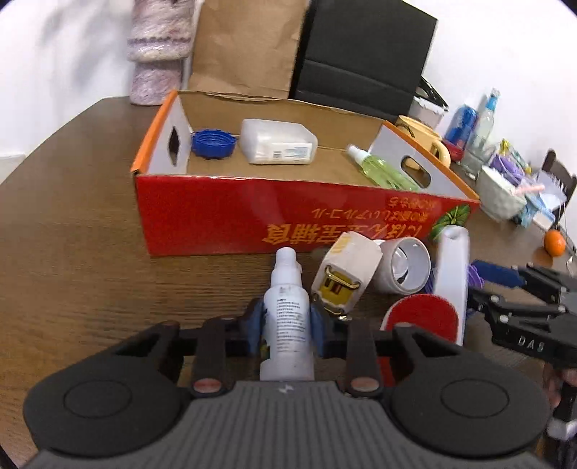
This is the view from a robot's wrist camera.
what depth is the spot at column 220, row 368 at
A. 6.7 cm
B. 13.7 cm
A

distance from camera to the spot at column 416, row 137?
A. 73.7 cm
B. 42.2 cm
B

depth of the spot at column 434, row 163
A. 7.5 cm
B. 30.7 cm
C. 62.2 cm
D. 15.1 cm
B

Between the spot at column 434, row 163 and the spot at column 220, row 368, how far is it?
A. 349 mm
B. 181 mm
A

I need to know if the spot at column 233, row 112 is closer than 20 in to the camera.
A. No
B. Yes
B

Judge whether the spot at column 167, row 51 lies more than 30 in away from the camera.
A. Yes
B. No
B

